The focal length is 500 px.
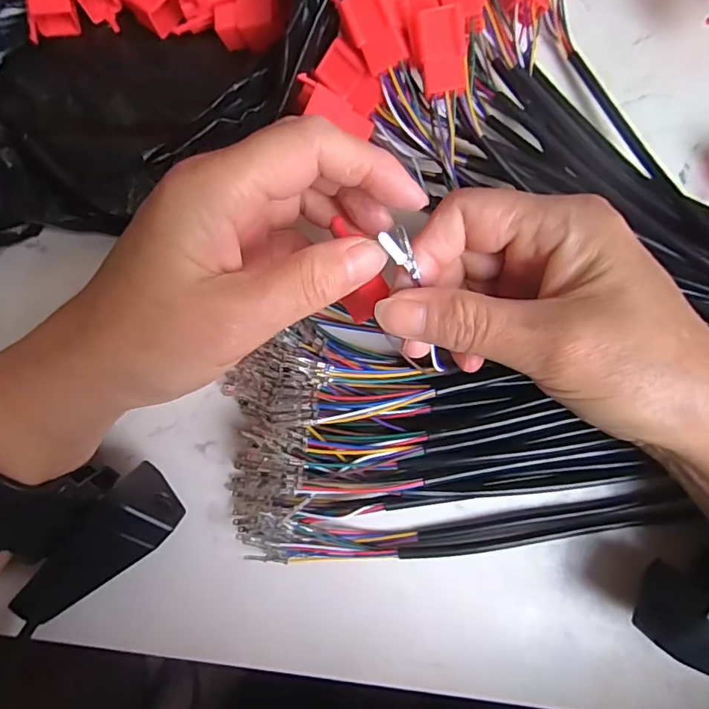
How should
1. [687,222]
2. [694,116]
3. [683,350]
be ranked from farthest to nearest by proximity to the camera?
1. [694,116]
2. [687,222]
3. [683,350]

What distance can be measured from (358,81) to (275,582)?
0.23 m

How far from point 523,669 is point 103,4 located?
0.38m

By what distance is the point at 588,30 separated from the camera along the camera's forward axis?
0.829 ft

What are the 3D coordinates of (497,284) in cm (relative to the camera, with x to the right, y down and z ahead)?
(5.6, -2.7, 19.9)

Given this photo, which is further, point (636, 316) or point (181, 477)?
point (181, 477)

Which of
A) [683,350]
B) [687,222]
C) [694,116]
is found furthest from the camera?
[694,116]

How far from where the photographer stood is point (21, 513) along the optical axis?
17.4cm

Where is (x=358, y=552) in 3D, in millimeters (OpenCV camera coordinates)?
(2, 90, 227)

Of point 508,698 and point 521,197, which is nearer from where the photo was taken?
point 521,197

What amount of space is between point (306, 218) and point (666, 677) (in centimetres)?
25.5

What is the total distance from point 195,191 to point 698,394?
163 mm

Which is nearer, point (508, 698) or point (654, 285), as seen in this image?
point (654, 285)

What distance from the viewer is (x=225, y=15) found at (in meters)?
0.24

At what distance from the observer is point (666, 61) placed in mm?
251

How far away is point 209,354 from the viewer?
0.517 feet

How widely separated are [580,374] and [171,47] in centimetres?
25.2

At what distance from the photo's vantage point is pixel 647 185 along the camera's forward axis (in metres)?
0.23

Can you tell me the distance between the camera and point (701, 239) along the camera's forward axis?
22.1 centimetres

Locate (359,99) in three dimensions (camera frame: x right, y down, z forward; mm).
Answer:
(2, -111, 220)

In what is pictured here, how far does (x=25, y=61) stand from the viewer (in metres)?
0.25

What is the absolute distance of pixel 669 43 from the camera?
25.2 cm

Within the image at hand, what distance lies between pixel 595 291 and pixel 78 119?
0.25 meters
